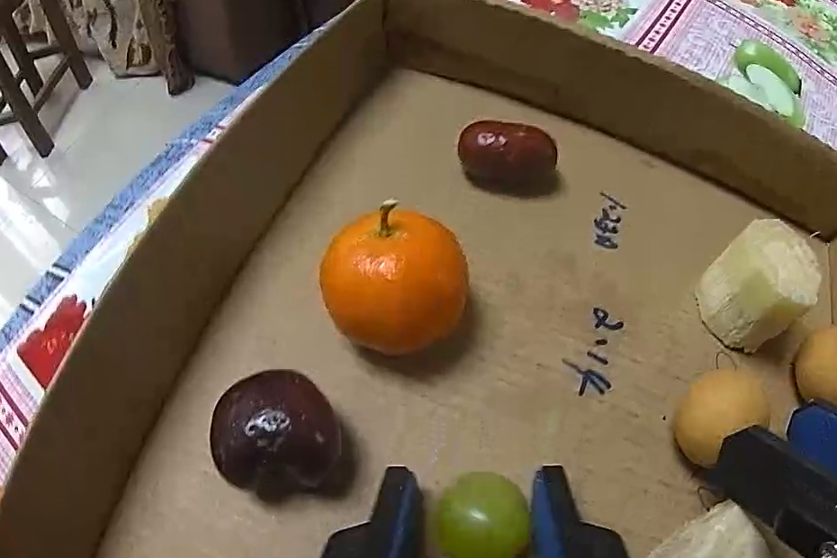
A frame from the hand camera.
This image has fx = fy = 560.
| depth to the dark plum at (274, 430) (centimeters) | 11.1 |
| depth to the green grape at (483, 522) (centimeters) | 10.9 |
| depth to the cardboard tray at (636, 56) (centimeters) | 16.6 |
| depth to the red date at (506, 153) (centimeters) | 16.3 |
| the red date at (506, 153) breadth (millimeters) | 32 |
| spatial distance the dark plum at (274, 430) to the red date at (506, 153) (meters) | 0.106 |
